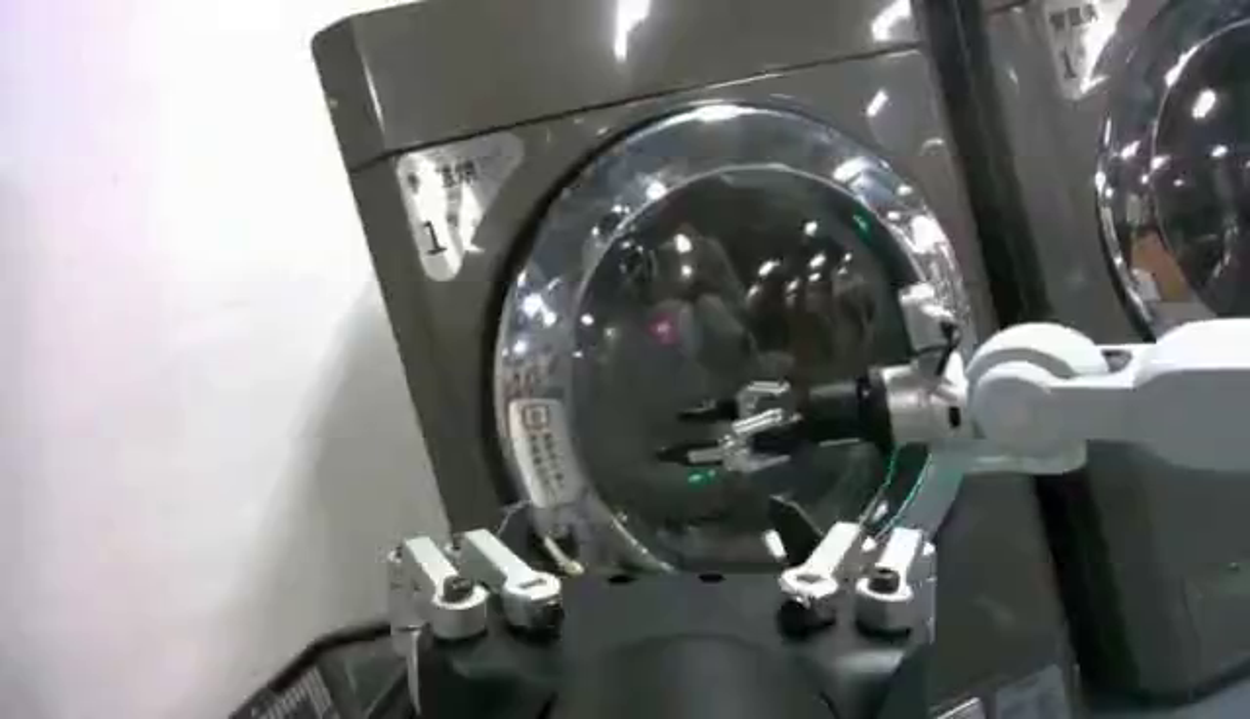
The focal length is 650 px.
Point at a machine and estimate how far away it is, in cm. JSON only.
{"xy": [657, 186], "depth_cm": 67.9}
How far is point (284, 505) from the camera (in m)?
1.496
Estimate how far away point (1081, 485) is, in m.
0.787
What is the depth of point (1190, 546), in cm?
75.4
